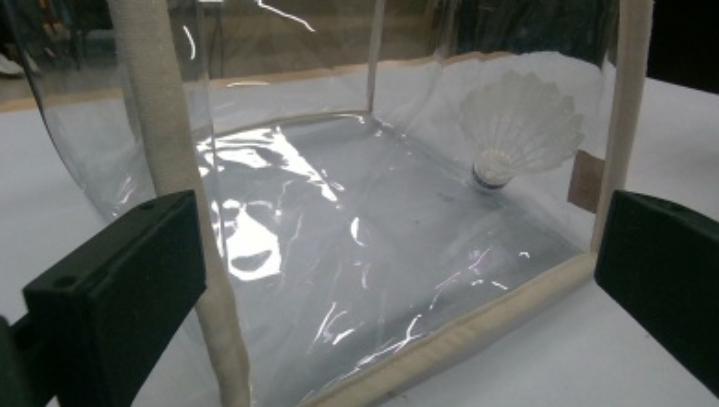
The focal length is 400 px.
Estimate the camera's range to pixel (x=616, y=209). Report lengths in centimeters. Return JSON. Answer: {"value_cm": 9.0}
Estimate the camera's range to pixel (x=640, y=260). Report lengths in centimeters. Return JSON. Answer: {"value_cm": 8.5}
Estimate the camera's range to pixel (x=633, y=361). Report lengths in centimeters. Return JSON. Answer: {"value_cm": 17.2}
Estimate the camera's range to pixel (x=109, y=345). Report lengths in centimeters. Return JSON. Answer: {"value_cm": 5.6}
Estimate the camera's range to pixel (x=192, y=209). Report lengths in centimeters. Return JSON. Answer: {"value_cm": 7.8}
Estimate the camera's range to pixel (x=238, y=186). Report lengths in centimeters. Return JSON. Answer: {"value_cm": 25.8}
